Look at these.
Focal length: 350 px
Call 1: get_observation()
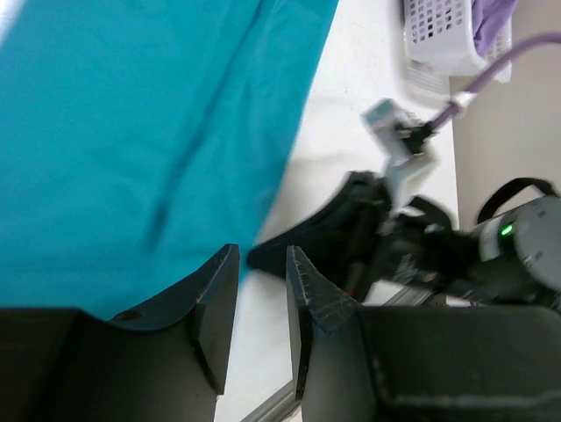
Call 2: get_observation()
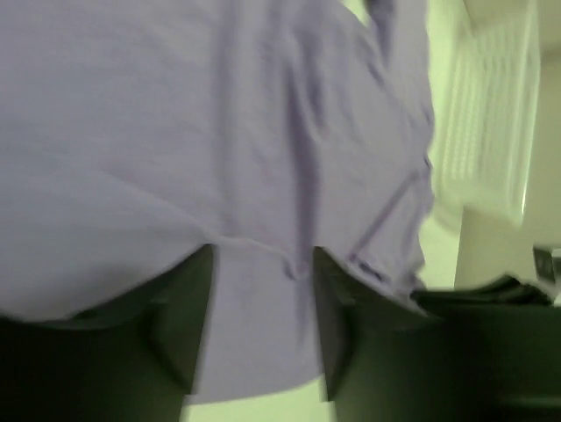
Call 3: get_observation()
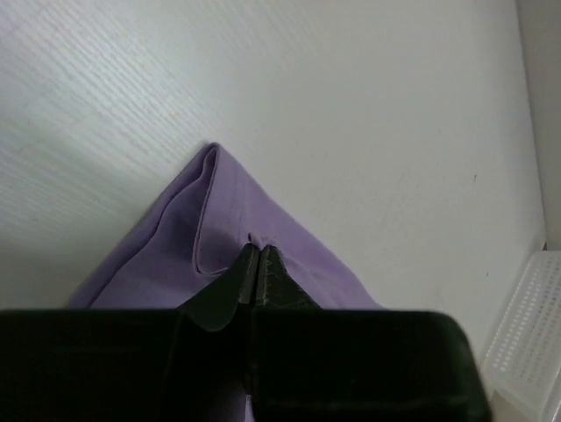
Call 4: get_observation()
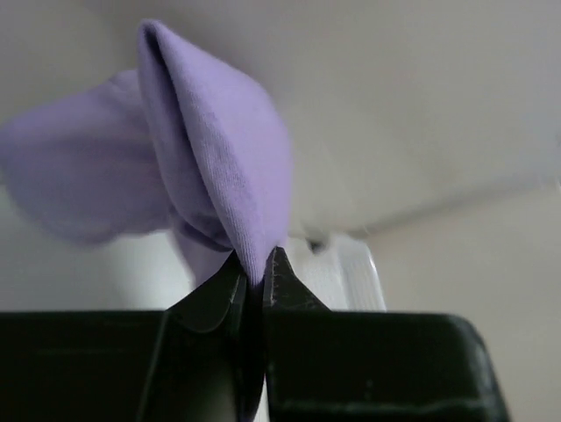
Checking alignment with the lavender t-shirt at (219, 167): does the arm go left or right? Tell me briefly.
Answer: Left, I think.
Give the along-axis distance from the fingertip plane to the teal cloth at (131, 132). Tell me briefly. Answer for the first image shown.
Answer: 110 mm forward.
